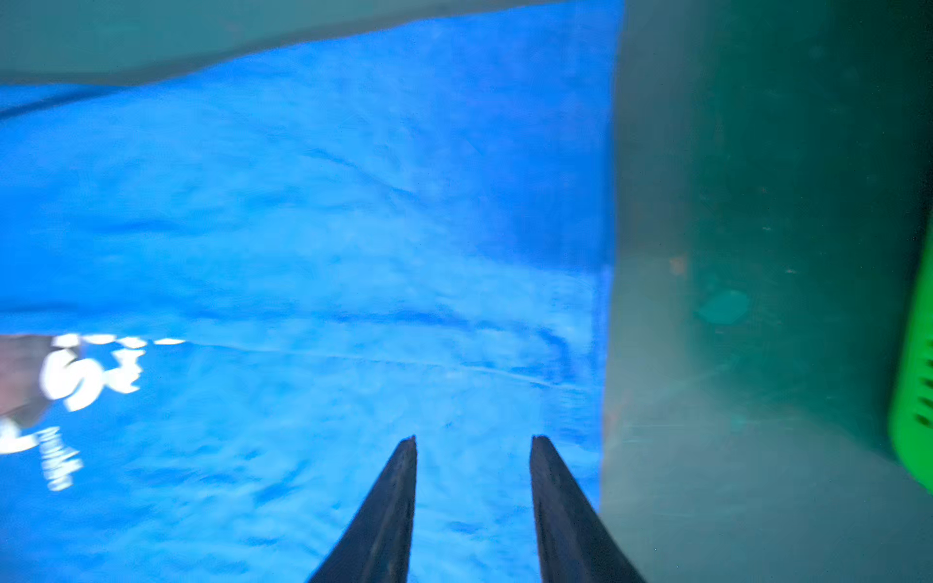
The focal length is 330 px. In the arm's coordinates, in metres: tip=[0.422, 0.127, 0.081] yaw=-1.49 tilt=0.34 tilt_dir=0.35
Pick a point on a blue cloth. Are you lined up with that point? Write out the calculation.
Blue cloth: pixel (338, 209)
Spot straight below the gripper: (476, 364)
Gap right in the picture: about -0.064 m
Gap up in the picture: about 0.069 m
Picture right, in the arm's axes = (cos(yaw), sin(yaw)) = (cos(-1.49), sin(-1.49)) = (0.081, -0.997)
Picture up, in the arm's axes = (-sin(yaw), cos(yaw)) = (0.997, 0.081)
Move = gap right * picture right + gap up * picture up = -0.064 * (0.081, -0.997) + 0.069 * (0.997, 0.081) = (0.064, 0.069) m
Goal = tip + move = (0.422, 0.127) + (0.064, 0.069) = (0.486, 0.196) m
Length of the move = sqrt(0.064^2 + 0.069^2) = 0.094 m
Lined up (within 0.02 m)? 0.094 >= 0.02, so no
